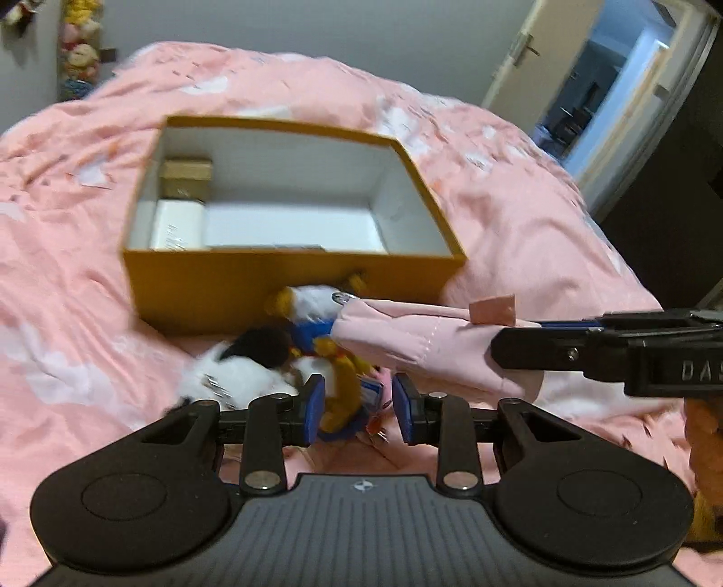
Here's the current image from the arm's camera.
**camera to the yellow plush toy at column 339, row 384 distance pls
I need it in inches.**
roughly 8.5 inches

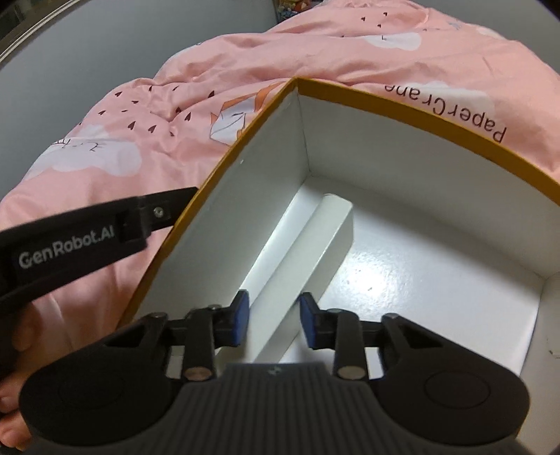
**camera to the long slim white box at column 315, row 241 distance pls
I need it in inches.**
roughly 6.1 inches

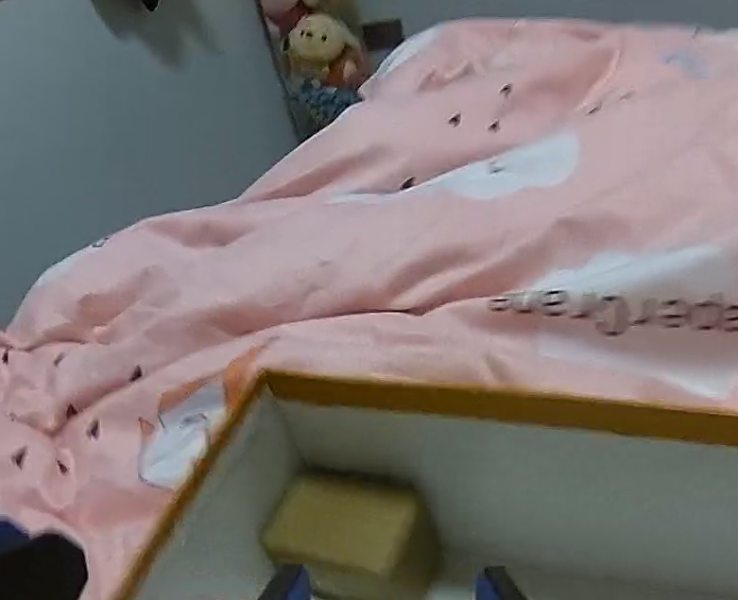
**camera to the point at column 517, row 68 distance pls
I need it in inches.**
roughly 28.3 inches

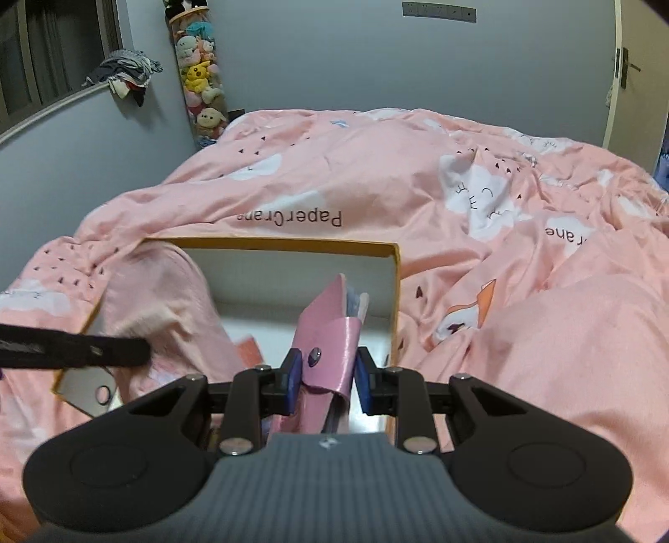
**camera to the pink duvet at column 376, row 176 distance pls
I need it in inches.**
roughly 17.6 inches

